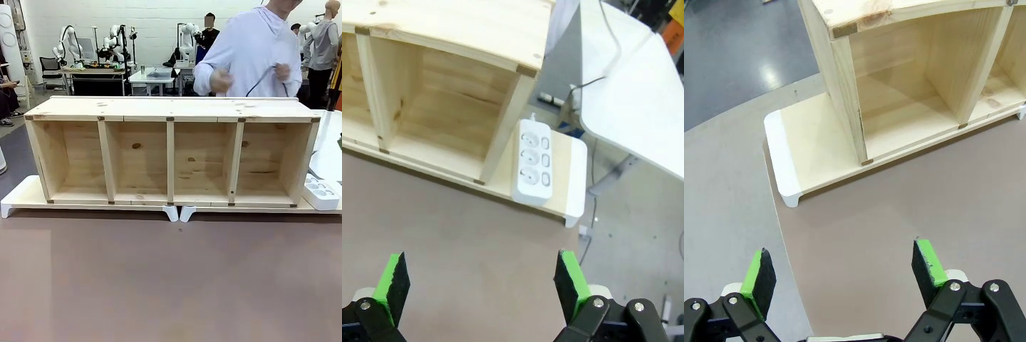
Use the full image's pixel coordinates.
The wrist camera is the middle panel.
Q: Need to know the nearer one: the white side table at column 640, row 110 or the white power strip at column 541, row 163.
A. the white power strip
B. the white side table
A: A.
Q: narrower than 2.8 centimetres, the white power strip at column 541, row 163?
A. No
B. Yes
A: A.
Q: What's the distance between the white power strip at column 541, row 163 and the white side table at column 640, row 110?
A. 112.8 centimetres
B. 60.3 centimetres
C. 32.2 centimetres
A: B.
